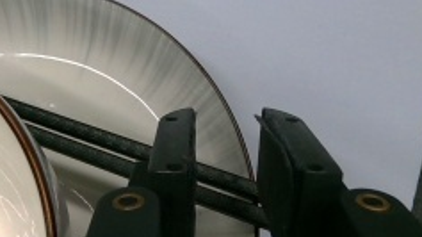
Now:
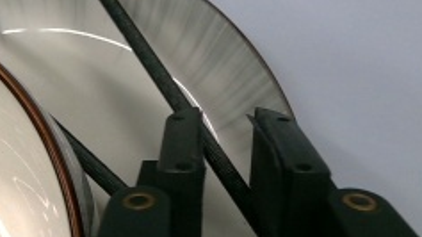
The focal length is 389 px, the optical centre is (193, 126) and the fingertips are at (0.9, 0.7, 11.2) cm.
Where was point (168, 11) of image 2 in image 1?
[121, 34]
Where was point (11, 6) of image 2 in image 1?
out of view
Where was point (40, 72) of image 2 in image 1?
[7, 93]
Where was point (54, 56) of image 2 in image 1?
[18, 78]
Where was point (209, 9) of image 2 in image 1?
[155, 30]
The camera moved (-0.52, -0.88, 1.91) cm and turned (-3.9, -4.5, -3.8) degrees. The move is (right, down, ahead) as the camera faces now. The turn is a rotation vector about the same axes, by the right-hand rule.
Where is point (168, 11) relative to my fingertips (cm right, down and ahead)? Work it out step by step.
In image 1: (121, 34)
Lens distortion: small
With the camera's turn undone = (121, 34) rotated by (3.9, 4.5, 3.8) degrees = (158, 3)
Parallax in x = 158 − 168 = -10 px
Pixels from centre = 158 − 193 = -35 px
Depth = (focal length × move right − pixels from centre × move ahead) / parallax = (389 × (-0.52) − (-35) × 1.91) / (-10) = (-202.28 − (-66.85)) / (-10) = -135.43 / (-10) = 13.5 cm
Right of the camera = (x − centre x) × depth / focal length = (168 − 193) × 13.5 / 389 = -0.9 cm
Down from the camera = (y − centre y) × depth / focal length = (11 − 126) × 13.5 / 389 = -4.0 cm
From the fingertips = (right, down, depth) − fingertips = (-0.9, -4.0, 13.5) − (0.9, 0.7, 11.2) = (-1.8, -4.7, 2.3) cm
Between the fingers? no
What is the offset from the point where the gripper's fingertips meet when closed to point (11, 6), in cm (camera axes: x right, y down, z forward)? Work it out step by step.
In image 1: out of view, so can't triangulate
Depth ≈ 14.1 cm
Right of the camera = (x − centre x) × depth / focal length = (11 − 193) × 14.1 / 389 = -6.6 cm
Down from the camera = (y − centre y) × depth / focal length = (6 − 126) × 14.1 / 389 = -4.3 cm
From the fingertips = (right, down, depth) − fingertips = (-6.6, -4.3, 14.1) − (0.9, 0.7, 11.2) = (-7.5, -5.0, 2.9) cm
Between the fingers? no
